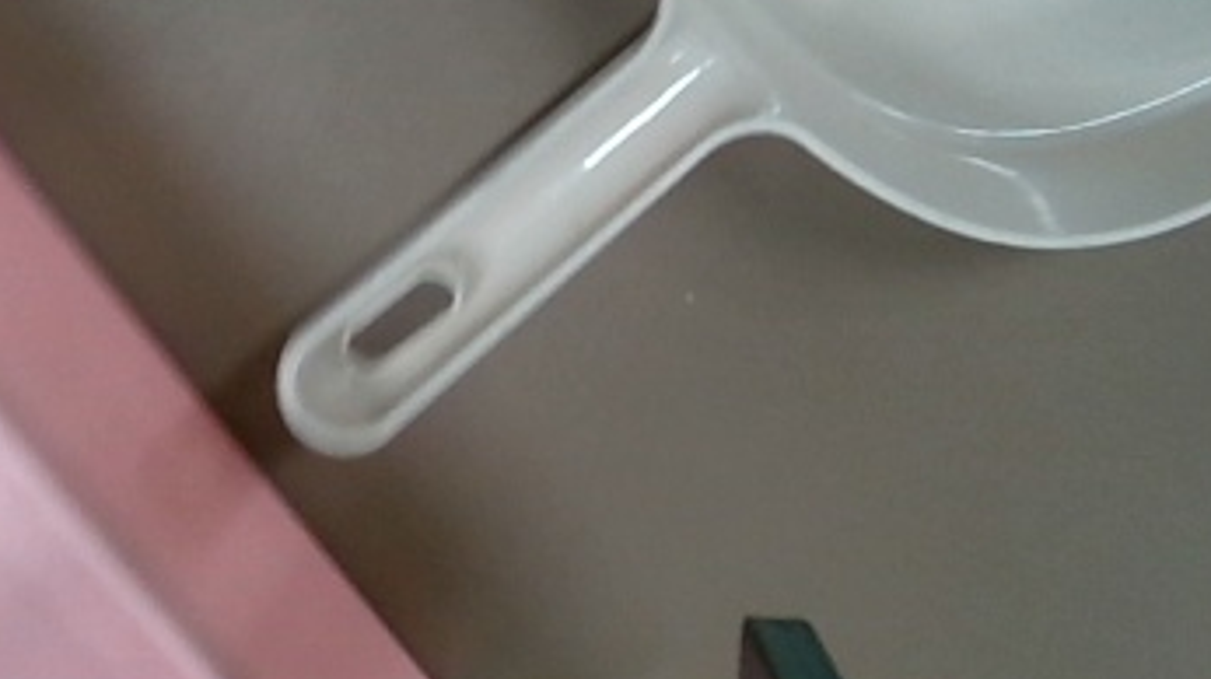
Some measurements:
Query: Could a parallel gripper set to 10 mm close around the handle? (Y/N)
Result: N
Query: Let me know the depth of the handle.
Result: 330 mm
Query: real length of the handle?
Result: 140 mm
